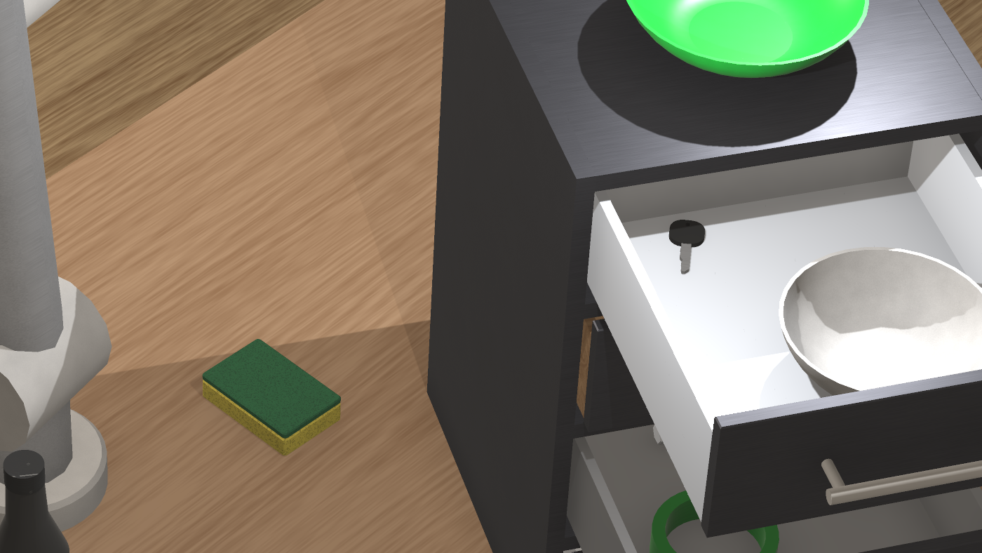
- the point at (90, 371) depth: 2.73 meters
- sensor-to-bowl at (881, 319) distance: 2.44 meters
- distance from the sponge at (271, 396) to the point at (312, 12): 0.57 meters
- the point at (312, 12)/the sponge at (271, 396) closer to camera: the sponge at (271, 396)
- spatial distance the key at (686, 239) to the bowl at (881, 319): 0.16 meters
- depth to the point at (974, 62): 2.49 meters
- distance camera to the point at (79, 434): 2.81 meters
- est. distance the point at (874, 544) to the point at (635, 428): 0.21 meters
